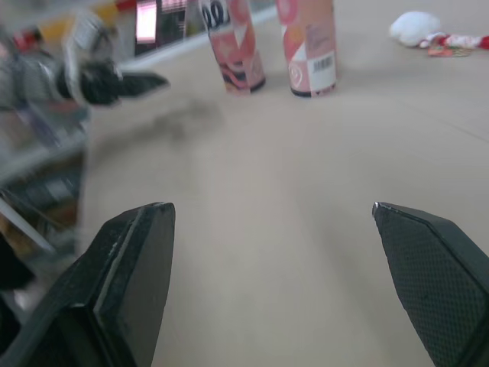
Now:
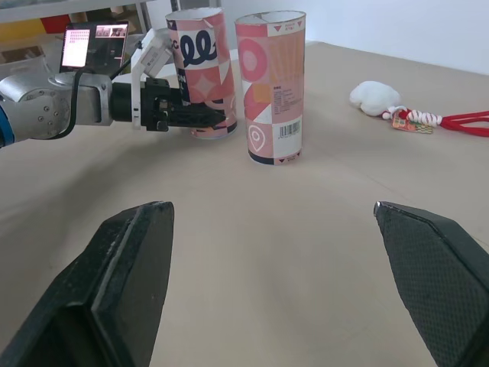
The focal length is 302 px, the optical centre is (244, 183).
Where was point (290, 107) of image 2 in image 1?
[321, 43]
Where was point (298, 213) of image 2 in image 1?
[325, 130]
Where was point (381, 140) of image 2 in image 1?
[414, 67]
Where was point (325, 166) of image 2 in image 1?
[355, 94]
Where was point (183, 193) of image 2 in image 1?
[236, 124]
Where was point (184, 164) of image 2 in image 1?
[238, 103]
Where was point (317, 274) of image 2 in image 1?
[332, 168]
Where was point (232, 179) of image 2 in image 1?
[275, 110]
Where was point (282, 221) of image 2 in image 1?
[311, 136]
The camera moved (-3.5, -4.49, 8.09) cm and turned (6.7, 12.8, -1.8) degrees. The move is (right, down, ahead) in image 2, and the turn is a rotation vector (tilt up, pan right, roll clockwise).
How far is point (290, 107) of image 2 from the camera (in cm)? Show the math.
In image 1: (321, 43)
Lens distortion: small
With the camera's turn undone = (321, 43) rotated by (-6.7, -12.8, 1.8) degrees = (254, 89)
Parallax in x = 254 − 290 = -36 px
Pixels from centre = 254 − 244 = 10 px
Depth = (focal length × move right − pixels from centre × move ahead) ÷ parallax = (302 × (-3.5) − 10 × 8.09) ÷ (-36) = (-1057 − 80.9) ÷ (-36) = -1137.9 ÷ (-36) = 31.6 cm
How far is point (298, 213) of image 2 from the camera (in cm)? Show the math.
In image 1: (325, 130)
Lens distortion: small
With the camera's turn undone = (325, 130) rotated by (-6.7, -12.8, 1.8) degrees = (256, 169)
Parallax in y = 169 − 213 = -44 px
Pixels from centre = 169 − 183 = -14 px
Depth = (focal length × move down − pixels from centre × move ahead) ÷ parallax = (302 × (-4.49) − (-14) × 8.09) ÷ (-44) = (-1355.98 − (-113.26)) ÷ (-44) = -1242.72 ÷ (-44) = 28.2 cm
